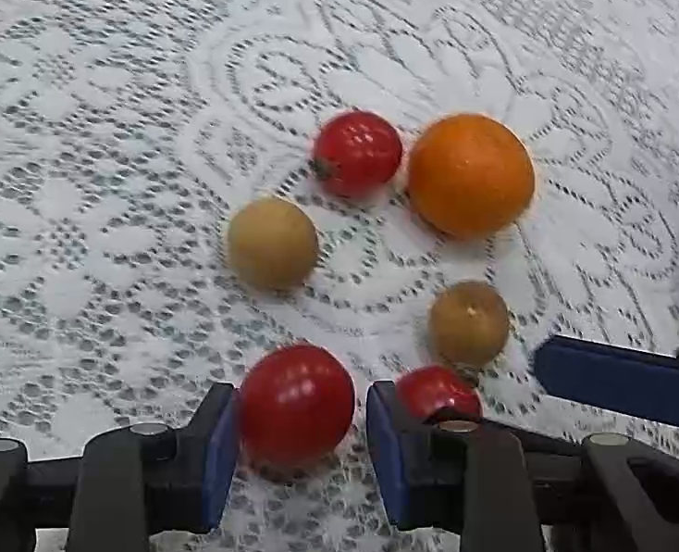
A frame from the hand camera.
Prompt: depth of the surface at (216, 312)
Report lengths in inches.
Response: 7.9 inches

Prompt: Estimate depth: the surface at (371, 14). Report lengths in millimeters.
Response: 322 millimeters

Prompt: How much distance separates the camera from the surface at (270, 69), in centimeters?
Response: 27.0 centimeters

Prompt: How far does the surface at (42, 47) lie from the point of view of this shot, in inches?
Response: 8.9 inches

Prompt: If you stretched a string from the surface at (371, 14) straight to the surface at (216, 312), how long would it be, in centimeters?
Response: 19.1 centimeters

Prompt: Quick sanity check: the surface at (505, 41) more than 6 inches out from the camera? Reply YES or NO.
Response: YES

